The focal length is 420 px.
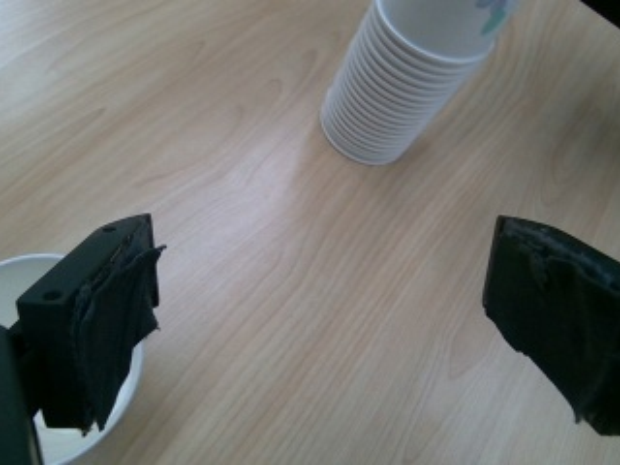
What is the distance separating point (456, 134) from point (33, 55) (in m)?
0.322

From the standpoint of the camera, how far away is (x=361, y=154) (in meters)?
0.306

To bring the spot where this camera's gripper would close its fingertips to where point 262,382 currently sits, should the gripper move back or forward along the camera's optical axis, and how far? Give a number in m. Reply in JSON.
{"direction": "forward", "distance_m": 0.116}

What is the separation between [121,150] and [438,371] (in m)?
0.244

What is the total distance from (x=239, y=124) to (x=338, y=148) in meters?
0.073

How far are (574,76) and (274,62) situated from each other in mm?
312

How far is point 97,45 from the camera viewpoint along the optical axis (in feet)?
0.951

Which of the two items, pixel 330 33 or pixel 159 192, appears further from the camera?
pixel 330 33

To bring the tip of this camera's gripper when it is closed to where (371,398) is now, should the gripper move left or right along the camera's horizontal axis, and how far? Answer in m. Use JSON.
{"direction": "right", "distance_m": 0.034}

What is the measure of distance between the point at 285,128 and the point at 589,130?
29.4 cm

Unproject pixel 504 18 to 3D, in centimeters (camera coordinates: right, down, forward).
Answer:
(9.9, -10.9, 22.1)

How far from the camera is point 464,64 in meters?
0.238

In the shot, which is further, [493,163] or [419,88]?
[493,163]

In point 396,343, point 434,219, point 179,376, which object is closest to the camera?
point 179,376

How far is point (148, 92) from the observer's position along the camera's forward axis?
28.6 centimetres

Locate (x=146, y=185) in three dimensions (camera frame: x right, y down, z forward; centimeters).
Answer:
(-10.3, -3.0, 25.8)

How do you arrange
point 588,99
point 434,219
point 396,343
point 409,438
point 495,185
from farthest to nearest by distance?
point 588,99
point 495,185
point 434,219
point 396,343
point 409,438

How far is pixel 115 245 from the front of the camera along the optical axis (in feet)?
0.239

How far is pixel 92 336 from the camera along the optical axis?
0.064m

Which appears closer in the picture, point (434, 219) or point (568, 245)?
point (568, 245)

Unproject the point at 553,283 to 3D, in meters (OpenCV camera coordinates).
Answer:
(0.042, 0.009, 0.076)

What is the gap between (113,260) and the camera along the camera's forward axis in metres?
0.071

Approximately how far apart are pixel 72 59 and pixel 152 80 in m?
0.055

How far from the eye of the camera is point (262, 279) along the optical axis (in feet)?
0.836

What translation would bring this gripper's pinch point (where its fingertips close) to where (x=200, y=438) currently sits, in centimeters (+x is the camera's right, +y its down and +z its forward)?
(-5.7, 9.8, 9.6)

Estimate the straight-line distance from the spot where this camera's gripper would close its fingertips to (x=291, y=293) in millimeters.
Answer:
146

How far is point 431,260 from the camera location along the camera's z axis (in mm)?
297
